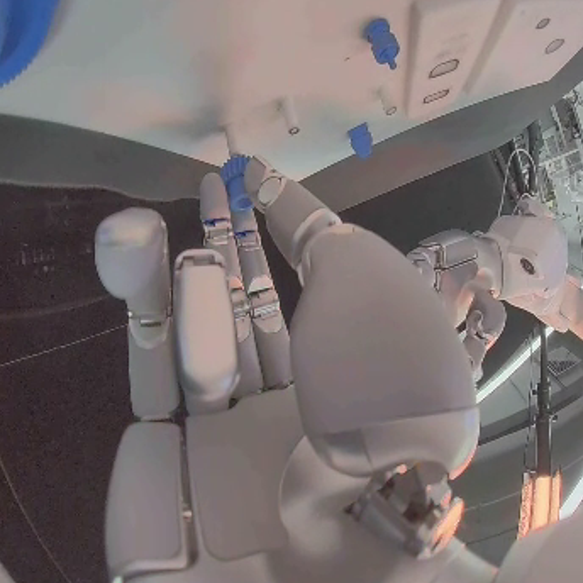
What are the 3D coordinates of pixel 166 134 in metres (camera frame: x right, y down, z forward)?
(-0.078, -0.074, 0.116)

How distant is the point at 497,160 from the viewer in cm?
49.4

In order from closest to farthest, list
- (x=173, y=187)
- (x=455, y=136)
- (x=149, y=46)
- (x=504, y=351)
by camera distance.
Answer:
(x=149, y=46), (x=173, y=187), (x=455, y=136), (x=504, y=351)

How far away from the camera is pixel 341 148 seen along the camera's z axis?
22.2 centimetres

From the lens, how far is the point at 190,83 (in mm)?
87

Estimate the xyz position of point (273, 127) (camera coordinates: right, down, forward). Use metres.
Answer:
(-0.014, -0.096, 0.152)

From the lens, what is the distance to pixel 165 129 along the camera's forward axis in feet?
0.363

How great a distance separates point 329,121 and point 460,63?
0.360ft

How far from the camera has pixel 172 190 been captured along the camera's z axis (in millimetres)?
187

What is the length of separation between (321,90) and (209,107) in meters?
0.072

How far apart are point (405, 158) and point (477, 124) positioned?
128 mm

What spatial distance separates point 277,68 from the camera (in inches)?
3.79

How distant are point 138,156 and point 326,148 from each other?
172 millimetres

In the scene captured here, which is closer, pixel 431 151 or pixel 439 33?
pixel 439 33

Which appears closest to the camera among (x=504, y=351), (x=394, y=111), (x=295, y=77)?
(x=295, y=77)

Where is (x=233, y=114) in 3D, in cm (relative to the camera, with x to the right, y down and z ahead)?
(-3.8, -8.6, 12.2)

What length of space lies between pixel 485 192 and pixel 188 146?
35.04 inches

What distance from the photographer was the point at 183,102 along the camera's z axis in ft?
0.317

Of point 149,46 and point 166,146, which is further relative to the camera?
point 166,146

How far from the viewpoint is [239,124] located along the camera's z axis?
0.134 metres

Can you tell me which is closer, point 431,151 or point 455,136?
point 455,136

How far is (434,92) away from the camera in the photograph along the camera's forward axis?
5.21 inches

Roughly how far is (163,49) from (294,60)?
6.5 cm
